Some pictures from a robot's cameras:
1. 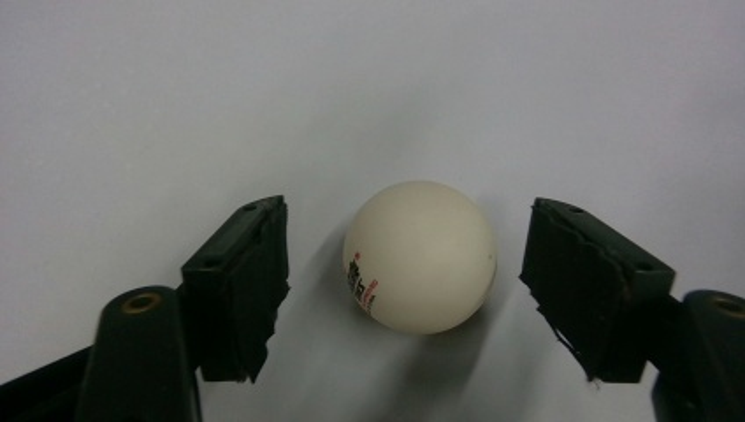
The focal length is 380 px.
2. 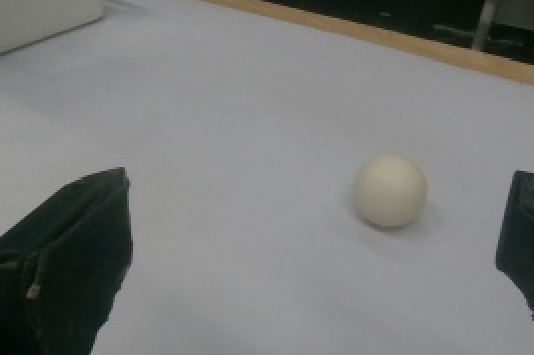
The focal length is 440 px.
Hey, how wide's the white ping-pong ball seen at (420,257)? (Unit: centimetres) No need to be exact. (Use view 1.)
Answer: 4 centimeters
